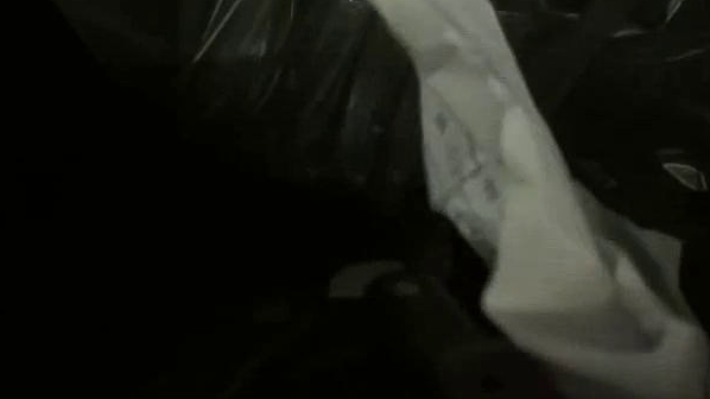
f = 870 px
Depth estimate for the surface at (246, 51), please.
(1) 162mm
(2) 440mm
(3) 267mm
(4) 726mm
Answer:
(2) 440mm
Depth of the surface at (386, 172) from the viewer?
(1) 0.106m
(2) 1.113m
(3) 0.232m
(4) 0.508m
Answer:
(4) 0.508m
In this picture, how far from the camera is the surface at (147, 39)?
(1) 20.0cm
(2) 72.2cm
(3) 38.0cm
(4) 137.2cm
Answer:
(3) 38.0cm
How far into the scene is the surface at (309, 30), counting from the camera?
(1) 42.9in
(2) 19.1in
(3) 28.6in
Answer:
(2) 19.1in
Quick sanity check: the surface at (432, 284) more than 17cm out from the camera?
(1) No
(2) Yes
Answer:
(1) No
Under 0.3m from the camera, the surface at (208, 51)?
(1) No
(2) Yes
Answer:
(1) No
